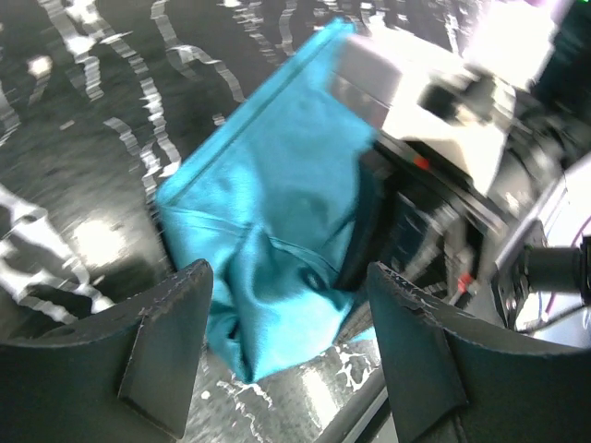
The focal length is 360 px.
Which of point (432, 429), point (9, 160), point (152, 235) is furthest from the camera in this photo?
point (152, 235)

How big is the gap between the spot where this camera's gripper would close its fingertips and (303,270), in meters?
0.07

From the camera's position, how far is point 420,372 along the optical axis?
3.63 inches

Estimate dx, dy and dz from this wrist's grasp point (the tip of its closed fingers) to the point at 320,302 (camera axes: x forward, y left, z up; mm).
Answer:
(52, -15, -24)

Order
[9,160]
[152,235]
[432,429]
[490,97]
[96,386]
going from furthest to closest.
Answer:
[152,235] → [9,160] → [490,97] → [432,429] → [96,386]

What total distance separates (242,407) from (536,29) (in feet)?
2.40

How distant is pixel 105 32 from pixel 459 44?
1.310 ft

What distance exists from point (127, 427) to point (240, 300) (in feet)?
0.36

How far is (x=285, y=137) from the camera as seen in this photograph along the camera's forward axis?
0.768 ft

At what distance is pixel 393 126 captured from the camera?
0.12m

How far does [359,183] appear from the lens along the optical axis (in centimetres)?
19.1

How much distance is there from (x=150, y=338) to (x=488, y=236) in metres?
0.14

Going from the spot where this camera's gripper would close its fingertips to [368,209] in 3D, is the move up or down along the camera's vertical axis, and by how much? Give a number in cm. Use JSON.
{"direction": "up", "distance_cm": 2.8}

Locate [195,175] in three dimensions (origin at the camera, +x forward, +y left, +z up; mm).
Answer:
(195, 55, 27)

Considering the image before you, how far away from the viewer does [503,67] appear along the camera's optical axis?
51.4 cm

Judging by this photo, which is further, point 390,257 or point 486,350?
point 390,257

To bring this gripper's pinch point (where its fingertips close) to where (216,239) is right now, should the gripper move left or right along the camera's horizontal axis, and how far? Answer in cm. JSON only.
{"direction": "left", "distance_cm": 4.1}

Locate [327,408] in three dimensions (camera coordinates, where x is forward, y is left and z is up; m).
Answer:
(0.249, -0.021, -0.128)

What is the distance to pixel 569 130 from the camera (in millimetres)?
176

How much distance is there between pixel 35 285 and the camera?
0.484 feet

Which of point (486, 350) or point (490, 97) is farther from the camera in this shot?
point (490, 97)

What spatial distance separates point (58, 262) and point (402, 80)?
15.5cm

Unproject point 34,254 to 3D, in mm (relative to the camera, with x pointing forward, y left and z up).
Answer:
(148, 109, -12)

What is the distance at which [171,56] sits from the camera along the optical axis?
19.1cm

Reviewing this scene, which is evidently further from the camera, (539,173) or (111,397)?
(539,173)

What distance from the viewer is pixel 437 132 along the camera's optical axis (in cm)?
12.3

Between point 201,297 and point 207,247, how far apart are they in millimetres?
59
